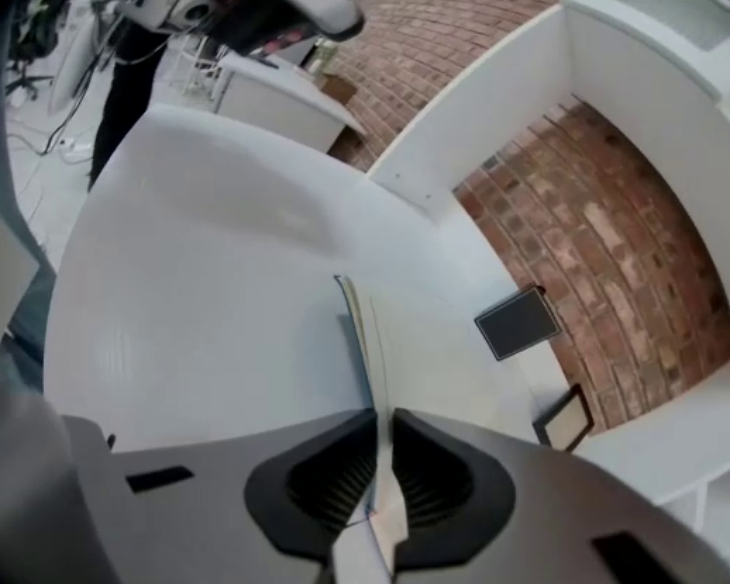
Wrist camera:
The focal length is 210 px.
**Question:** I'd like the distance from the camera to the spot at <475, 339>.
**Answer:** approximately 306 mm

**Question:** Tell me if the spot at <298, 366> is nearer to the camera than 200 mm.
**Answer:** yes

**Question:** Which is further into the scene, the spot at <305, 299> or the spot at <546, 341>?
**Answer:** the spot at <546, 341>

